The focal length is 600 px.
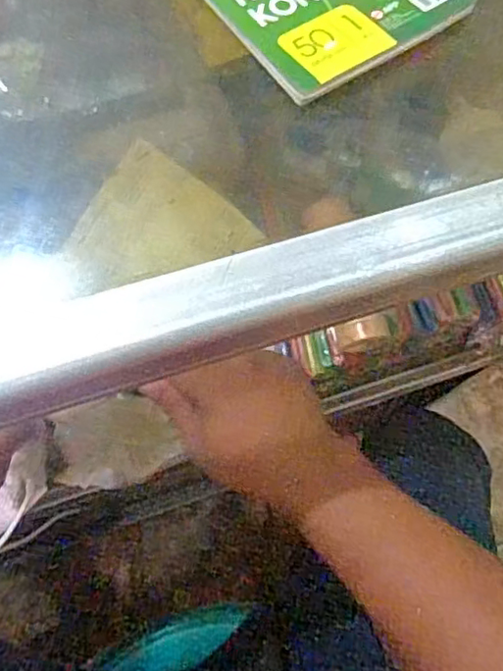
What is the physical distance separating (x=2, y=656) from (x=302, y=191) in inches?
16.48

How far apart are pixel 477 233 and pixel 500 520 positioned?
0.933m

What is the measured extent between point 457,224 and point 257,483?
8.08 inches

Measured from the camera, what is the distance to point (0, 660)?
485 millimetres

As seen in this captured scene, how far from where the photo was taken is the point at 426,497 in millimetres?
672

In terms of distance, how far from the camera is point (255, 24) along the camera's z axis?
0.273 meters

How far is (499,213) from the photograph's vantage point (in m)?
0.251

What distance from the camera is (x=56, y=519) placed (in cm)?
50.7

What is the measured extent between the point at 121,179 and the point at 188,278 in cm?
29.4

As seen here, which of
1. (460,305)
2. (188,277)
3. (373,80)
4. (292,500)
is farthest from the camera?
(460,305)

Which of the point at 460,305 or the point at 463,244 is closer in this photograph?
the point at 463,244

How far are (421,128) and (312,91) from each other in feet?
0.652

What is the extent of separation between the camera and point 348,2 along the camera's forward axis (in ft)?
0.915

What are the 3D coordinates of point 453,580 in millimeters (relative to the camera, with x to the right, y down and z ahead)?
(107, 126, 352)

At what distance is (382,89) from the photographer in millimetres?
423

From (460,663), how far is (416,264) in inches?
8.62

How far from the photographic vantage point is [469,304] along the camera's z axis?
0.493 metres

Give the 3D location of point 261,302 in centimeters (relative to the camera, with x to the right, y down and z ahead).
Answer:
(0.4, -1.4, 23.8)

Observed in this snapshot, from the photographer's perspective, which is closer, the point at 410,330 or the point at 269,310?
the point at 269,310

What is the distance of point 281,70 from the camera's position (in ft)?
0.868

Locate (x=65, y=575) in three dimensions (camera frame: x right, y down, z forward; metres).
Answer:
(-0.148, 0.185, 0.506)

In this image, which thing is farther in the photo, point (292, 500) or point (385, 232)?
point (292, 500)

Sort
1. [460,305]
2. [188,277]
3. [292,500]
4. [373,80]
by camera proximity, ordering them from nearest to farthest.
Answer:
[188,277] → [292,500] → [373,80] → [460,305]
